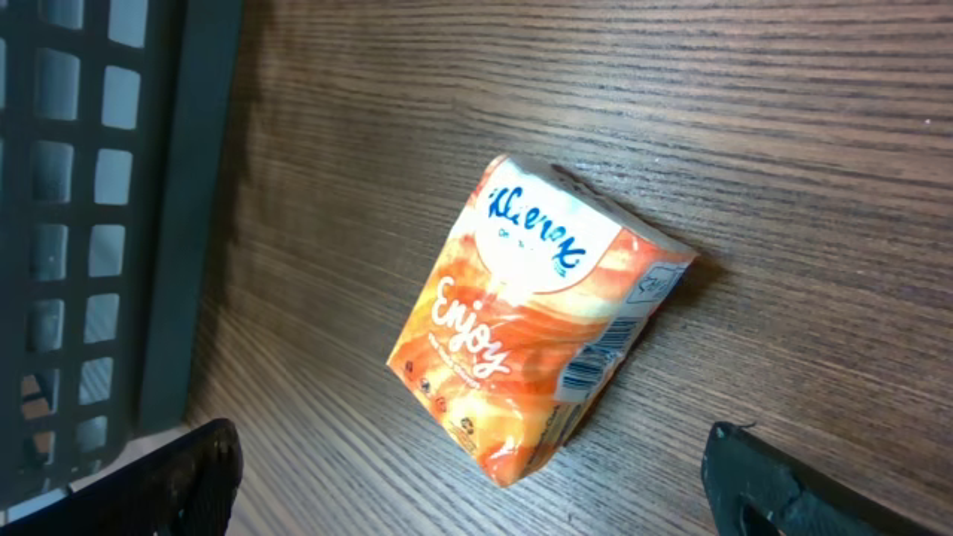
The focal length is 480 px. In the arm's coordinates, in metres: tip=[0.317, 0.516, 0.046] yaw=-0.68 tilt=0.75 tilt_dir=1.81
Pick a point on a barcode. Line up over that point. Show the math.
Barcode: pixel (617, 335)
Going straight down, the gripper lands at: (534, 413)
Error right in the image ≈ 0.016 m
Error up in the image ≈ 0.018 m
Image right, in the arm's axes = (cos(yaw), sin(yaw)) = (cos(-0.68), sin(-0.68)) = (0.778, -0.629)
Image up, in the arm's axes = (-sin(yaw), cos(yaw)) = (0.629, 0.778)
Move = error right · image right + error up · image up = 0.016 · (0.778, -0.629) + 0.018 · (0.629, 0.778) = (0.024, 0.004) m
New position = tip + move = (0.317, 0.516) + (0.024, 0.004) = (0.341, 0.520) m
Length of the move = √(0.024² + 0.004²) = 0.024 m
Lined up already (within 0.02 m)? 0.024 ≥ 0.02, so no
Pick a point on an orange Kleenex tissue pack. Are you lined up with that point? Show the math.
Orange Kleenex tissue pack: pixel (554, 276)
Going straight down, the gripper lands at: (534, 413)
Error right in the image ≈ 0.007 m
Error up in the image ≈ 0.033 m
Image right, in the arm's axes = (cos(yaw), sin(yaw)) = (cos(-0.68), sin(-0.68)) = (0.778, -0.629)
Image up, in the arm's axes = (-sin(yaw), cos(yaw)) = (0.629, 0.778)
Move = error right · image right + error up · image up = 0.007 · (0.778, -0.629) + 0.033 · (0.629, 0.778) = (0.026, 0.021) m
New position = tip + move = (0.317, 0.516) + (0.026, 0.021) = (0.343, 0.537) m
Length of the move = √(0.026² + 0.021²) = 0.033 m
Lined up (within 0.02 m)? 0.033 ≥ 0.02, so no
